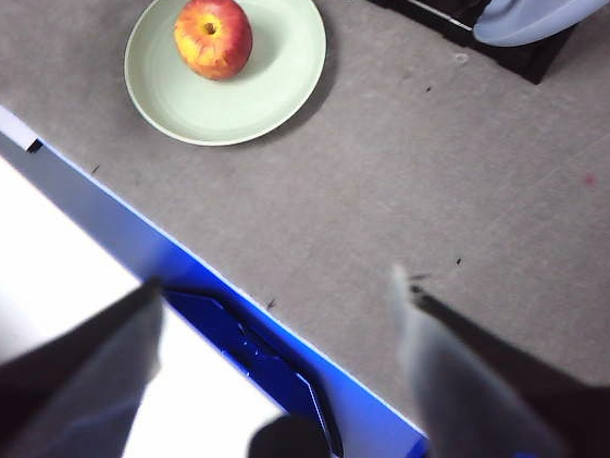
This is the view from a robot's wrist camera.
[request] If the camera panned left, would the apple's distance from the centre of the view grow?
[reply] no
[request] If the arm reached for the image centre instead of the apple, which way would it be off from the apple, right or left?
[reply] right
